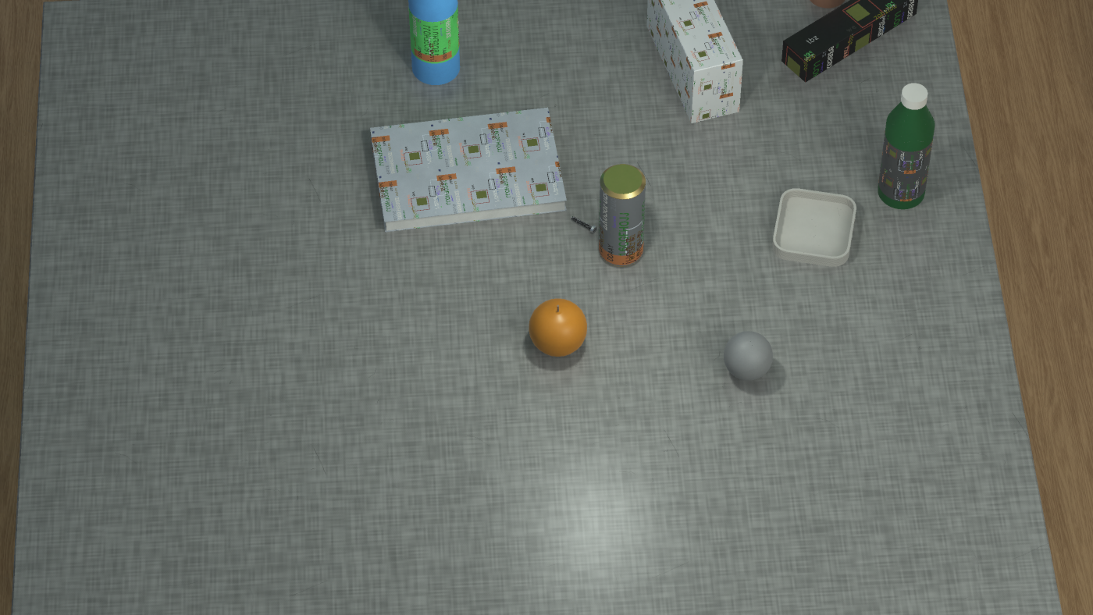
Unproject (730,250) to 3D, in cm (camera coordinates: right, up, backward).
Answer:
(21.9, 6.8, -372.2)

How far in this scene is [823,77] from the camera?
12.760 feet

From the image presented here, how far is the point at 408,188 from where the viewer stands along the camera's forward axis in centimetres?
375.6

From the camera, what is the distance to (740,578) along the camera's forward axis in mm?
3440

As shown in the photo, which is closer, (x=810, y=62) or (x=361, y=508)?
(x=361, y=508)

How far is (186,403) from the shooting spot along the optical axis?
3.587 metres

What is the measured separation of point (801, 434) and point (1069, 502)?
36.29 inches

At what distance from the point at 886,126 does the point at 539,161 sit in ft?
1.389

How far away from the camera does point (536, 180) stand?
148.14 inches

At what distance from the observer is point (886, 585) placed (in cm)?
343.4

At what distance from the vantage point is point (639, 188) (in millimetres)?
3608

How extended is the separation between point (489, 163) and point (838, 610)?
0.735 meters

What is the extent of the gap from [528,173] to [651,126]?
6.99 inches

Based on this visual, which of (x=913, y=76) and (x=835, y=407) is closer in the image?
(x=835, y=407)

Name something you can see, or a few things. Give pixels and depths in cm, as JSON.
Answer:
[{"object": "book", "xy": [468, 169], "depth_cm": 377.4}, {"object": "can", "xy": [621, 215], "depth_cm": 362.5}]

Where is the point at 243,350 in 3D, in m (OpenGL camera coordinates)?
(-0.352, -0.050, -3.633)

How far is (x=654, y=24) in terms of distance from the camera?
12.795 ft
